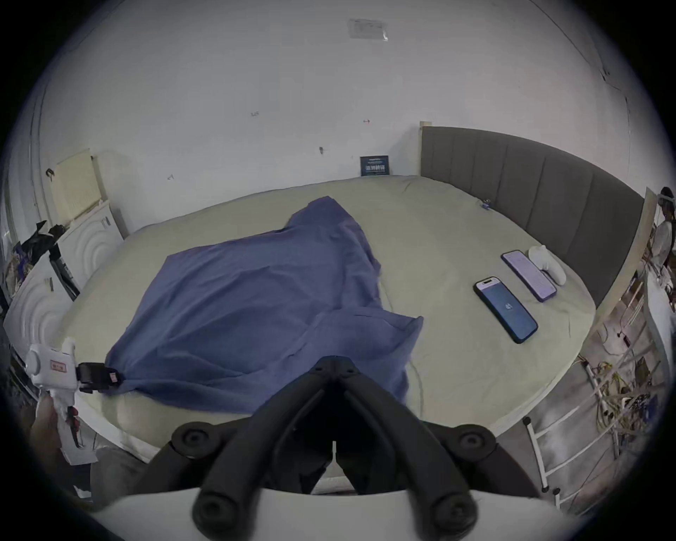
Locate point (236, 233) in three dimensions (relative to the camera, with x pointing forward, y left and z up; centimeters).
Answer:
(60.9, 33.9, 12.6)

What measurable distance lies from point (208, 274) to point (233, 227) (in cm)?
29.3

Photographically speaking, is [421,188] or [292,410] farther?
[421,188]

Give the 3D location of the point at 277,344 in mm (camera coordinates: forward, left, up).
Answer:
(274, 89, -109)

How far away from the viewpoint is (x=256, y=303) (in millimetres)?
344

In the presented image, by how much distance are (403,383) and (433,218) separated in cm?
48.8

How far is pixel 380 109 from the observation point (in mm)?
877

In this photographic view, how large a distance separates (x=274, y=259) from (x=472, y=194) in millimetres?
756

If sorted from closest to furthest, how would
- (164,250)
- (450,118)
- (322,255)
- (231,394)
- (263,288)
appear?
1. (231,394)
2. (263,288)
3. (322,255)
4. (164,250)
5. (450,118)

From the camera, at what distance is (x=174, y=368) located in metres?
0.226

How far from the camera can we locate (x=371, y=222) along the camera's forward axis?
56.1 cm

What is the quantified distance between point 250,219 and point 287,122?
0.635 m

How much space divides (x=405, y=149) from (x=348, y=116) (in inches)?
15.69

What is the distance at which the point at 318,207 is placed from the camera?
53.1 cm

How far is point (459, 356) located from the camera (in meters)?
0.238

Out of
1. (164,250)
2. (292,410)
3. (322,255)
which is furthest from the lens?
(164,250)

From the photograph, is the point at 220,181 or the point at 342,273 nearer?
the point at 342,273

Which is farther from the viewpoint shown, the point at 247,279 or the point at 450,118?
the point at 450,118

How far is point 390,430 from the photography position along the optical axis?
0.049m

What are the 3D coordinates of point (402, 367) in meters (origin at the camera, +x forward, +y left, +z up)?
(0.222, -0.080, -0.119)

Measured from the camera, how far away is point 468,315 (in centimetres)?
28.9

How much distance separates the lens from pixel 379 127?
948 mm

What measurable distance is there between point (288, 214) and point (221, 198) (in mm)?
677
